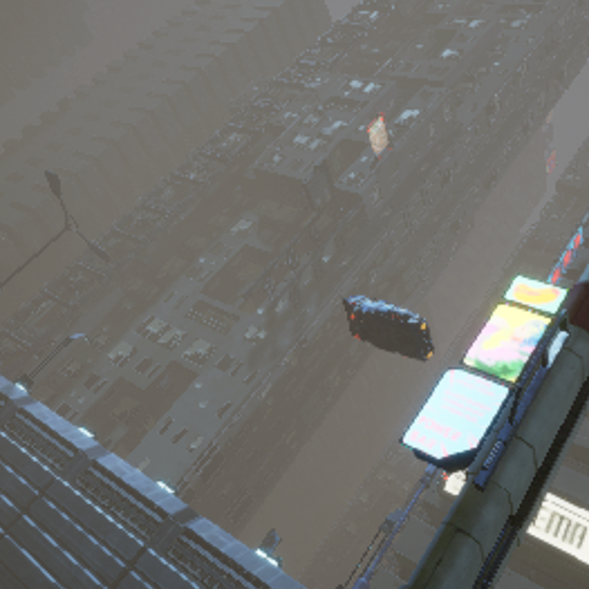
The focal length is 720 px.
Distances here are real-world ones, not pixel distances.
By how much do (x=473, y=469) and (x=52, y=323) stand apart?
5183 cm

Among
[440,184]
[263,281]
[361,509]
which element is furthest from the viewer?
[361,509]

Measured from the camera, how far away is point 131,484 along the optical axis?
3043cm

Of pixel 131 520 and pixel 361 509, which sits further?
pixel 361 509

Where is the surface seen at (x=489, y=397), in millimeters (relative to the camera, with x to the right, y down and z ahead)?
(3653, 1864, 13559)

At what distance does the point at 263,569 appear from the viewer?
2654cm

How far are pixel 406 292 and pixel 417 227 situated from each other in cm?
622

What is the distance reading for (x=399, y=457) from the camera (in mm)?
71607

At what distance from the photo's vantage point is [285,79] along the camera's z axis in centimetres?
7320

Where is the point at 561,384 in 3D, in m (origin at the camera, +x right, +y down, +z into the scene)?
(4.63, 1.50, 12.55)

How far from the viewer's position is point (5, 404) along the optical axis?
35.7m

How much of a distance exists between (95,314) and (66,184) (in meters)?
23.8

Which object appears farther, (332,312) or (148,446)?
(332,312)

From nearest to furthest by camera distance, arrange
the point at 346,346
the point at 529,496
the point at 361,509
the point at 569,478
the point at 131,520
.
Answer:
1. the point at 529,496
2. the point at 131,520
3. the point at 569,478
4. the point at 346,346
5. the point at 361,509

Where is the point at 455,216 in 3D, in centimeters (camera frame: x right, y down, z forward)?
(1510, -757, 6632)

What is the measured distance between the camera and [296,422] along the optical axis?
55.6m

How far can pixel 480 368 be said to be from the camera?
46.1 ft

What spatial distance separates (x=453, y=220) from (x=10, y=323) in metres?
39.6

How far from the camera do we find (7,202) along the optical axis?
77.2 m

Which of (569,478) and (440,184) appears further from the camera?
(440,184)

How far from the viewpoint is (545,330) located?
1416 centimetres

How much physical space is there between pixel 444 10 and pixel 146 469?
5696 cm

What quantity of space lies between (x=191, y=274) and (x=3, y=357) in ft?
51.8
